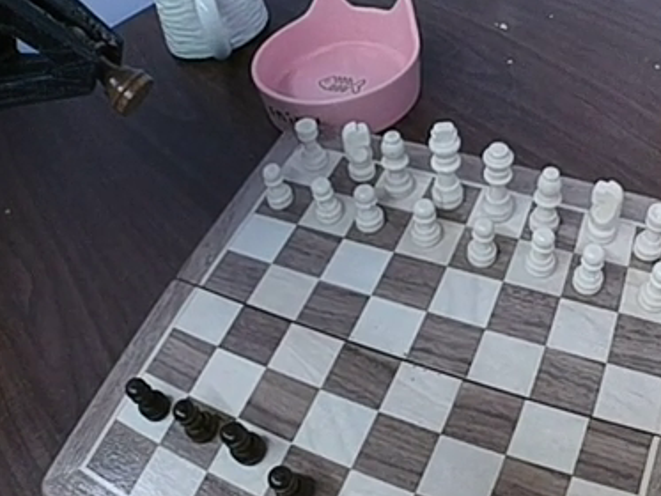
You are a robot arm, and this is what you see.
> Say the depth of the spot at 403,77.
Around 15.8 in.
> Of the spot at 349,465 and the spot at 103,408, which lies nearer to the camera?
That's the spot at 349,465.
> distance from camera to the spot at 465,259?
Around 12.2 in.
